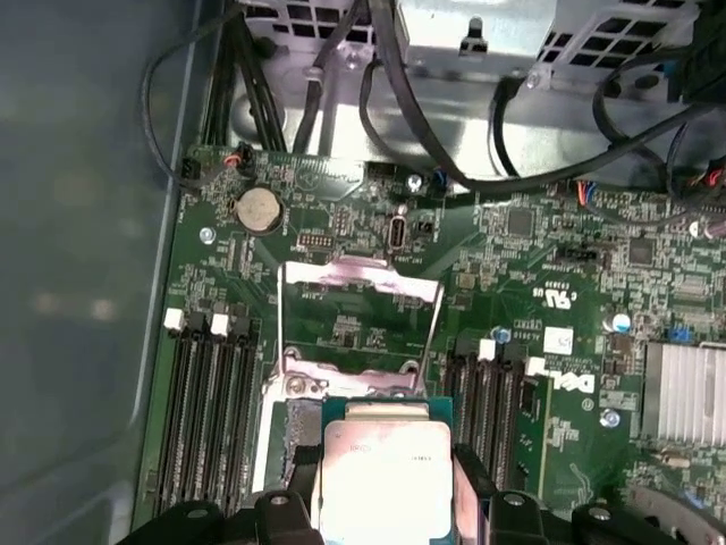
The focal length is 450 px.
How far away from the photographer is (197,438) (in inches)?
7.98

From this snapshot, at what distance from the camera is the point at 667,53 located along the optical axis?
202 millimetres

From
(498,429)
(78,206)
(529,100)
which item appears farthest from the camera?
(529,100)

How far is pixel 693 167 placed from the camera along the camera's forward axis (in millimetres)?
222

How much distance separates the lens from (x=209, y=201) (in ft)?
0.705

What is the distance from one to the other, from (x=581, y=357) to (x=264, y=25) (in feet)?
0.721

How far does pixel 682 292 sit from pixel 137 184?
247 millimetres

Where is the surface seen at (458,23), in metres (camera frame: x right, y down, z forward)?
(0.030, -0.076, 0.135)

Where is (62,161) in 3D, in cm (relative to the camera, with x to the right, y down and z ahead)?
(-9.2, -3.6, 13.8)

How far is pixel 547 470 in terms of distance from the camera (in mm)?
202

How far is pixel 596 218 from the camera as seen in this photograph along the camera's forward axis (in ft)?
0.695

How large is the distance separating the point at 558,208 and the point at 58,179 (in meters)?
0.202

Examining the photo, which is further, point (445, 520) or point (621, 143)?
point (621, 143)

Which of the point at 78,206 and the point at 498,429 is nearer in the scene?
the point at 78,206

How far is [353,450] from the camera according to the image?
0.149m

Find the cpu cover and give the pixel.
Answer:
[359, 273]

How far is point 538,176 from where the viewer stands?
20.5 centimetres

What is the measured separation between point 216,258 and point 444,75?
0.148 metres
